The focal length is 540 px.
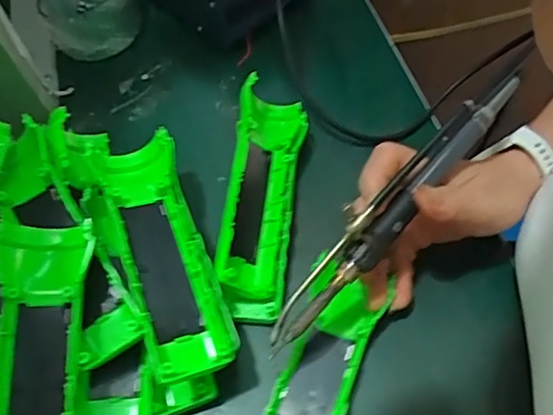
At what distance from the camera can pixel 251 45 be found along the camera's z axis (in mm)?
487

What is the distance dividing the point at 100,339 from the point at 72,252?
0.055 meters

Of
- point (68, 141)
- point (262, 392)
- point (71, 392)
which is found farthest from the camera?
point (68, 141)

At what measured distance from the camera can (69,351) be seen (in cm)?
29.5

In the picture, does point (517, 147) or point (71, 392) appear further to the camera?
point (517, 147)

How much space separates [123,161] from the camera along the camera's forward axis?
1.221 ft

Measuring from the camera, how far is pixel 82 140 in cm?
40.6

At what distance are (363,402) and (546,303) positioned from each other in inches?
4.74

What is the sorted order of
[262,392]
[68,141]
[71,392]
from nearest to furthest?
[71,392]
[262,392]
[68,141]

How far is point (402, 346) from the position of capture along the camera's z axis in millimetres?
346

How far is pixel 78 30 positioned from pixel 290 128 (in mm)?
206

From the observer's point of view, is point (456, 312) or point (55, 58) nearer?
point (456, 312)

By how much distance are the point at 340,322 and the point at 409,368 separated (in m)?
0.052

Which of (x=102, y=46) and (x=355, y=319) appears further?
(x=102, y=46)

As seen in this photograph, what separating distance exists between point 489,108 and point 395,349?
16.0cm

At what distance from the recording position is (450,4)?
29.95 inches

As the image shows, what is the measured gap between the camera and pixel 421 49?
74.9 cm

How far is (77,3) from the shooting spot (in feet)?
1.710

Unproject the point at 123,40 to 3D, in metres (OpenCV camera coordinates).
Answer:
(-0.137, -0.149, 0.486)

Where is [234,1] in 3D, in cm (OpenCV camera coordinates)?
(-3.5, -17.1, 45.2)

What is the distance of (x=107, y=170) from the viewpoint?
364 mm

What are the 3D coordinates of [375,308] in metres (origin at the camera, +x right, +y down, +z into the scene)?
(0.062, 0.064, 0.339)

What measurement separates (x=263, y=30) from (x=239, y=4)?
4.3 centimetres
